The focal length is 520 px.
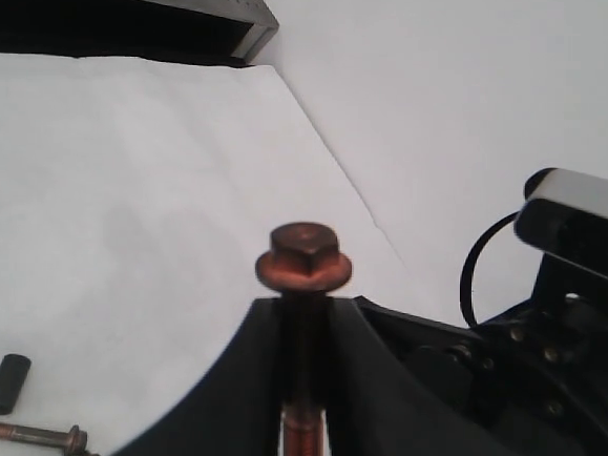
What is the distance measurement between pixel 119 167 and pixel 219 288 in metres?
0.150

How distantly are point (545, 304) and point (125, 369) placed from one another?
0.305 m

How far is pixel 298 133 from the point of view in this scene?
0.759 metres

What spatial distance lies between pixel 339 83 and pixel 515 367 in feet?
2.061

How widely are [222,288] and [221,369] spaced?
0.422 metres

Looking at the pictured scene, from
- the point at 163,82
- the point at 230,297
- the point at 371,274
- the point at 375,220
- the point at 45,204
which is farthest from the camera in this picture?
the point at 375,220

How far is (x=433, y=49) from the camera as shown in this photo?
67.1 centimetres

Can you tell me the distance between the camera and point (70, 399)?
14.10 inches

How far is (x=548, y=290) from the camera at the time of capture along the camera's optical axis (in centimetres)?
20.8

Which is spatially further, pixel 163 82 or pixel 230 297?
pixel 163 82

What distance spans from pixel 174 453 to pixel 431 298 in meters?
0.729

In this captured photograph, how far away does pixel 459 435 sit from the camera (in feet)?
0.224

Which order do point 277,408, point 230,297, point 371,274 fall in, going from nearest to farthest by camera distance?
point 277,408
point 230,297
point 371,274

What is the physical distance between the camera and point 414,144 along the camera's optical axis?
0.718 m

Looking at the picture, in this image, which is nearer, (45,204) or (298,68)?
(45,204)

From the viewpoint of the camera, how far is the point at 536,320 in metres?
0.202

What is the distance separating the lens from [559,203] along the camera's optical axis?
0.189m

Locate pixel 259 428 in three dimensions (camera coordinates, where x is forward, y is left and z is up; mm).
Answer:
(70, 6, -26)

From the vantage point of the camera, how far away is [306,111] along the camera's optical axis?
0.802 metres

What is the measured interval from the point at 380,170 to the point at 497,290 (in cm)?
22.7

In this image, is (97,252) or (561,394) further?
(97,252)

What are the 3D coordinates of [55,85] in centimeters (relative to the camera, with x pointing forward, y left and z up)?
(48.8, 23.7, 13.6)

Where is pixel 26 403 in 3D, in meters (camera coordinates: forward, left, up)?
(0.339, 0.177, -0.112)
